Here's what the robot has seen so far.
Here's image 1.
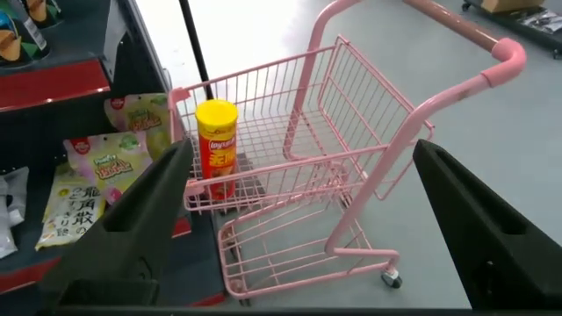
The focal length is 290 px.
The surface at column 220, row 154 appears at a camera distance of 522 millimeters.
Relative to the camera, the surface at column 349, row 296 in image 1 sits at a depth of 1013 millimeters.
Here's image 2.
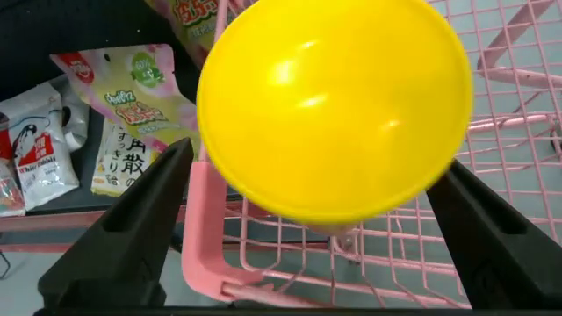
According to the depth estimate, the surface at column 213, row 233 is 193 millimeters from the camera.
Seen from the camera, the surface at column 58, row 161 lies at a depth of 532 millimeters.
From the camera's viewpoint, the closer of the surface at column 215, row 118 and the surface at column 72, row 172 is the surface at column 215, row 118.
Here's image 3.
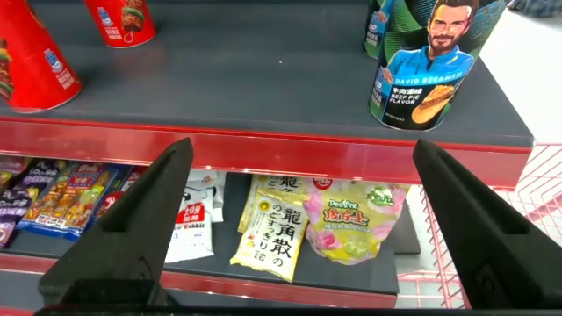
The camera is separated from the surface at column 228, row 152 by 269 millimeters.
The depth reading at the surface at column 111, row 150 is 291 millimeters.
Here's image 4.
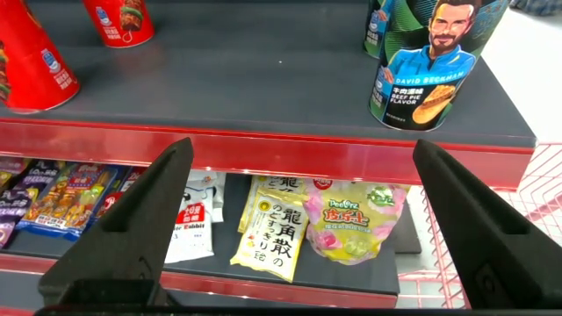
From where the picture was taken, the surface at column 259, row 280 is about 578 millimeters away.
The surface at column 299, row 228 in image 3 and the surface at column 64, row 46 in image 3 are 503 millimeters apart.
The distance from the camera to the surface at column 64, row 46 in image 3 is 408 millimeters.
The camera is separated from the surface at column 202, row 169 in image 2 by 195 millimeters.
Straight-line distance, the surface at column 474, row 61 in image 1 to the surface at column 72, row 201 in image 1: 2374 millimeters.
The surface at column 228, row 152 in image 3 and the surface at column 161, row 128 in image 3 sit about 67 millimeters from each other.
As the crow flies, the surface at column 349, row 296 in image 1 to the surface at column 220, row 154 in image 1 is 779 millimeters.
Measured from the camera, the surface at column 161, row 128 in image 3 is 273 millimeters away.
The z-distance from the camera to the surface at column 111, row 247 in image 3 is 74 millimeters.
